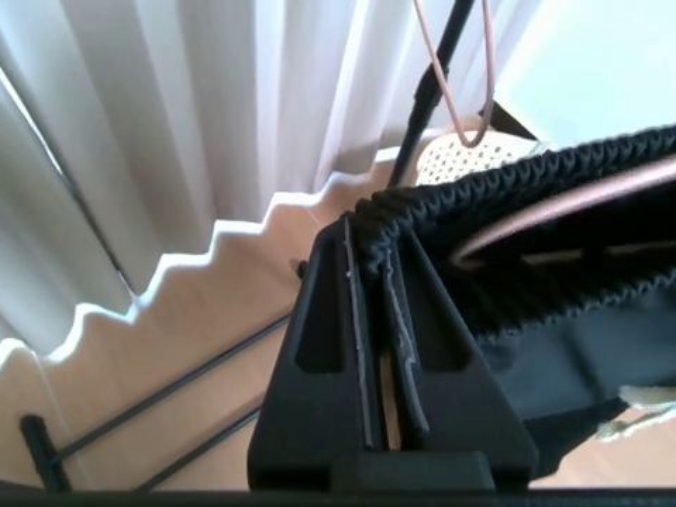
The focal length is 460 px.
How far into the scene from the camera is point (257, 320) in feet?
4.13

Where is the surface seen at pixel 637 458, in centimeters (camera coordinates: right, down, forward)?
(77.1, 52.9, 119.0)

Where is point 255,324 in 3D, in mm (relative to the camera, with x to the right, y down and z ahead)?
(-225, 195, 1251)

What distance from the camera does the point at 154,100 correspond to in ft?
2.80

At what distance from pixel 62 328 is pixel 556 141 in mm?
1630

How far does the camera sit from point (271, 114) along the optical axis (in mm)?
1098

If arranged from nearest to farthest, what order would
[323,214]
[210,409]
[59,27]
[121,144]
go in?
[59,27] < [121,144] < [210,409] < [323,214]

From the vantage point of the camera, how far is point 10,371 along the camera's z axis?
3.637ft

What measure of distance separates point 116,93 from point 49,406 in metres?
0.77

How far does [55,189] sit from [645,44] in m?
1.50

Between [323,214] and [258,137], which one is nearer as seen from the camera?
[258,137]

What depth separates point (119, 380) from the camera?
1.13 meters

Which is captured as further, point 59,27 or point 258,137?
point 258,137

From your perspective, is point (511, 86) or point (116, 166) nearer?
point (116, 166)

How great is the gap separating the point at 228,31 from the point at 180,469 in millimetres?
939

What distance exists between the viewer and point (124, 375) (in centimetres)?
114.1

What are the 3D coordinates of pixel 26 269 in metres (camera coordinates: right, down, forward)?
(-0.659, 0.034, 0.952)

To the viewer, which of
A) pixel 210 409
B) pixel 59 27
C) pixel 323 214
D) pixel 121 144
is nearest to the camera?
pixel 59 27

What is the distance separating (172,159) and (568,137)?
1.28m

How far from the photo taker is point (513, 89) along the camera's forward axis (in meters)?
1.66

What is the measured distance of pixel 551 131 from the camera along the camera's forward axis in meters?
1.61

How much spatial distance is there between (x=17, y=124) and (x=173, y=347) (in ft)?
2.18

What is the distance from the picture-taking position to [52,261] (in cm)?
99.1
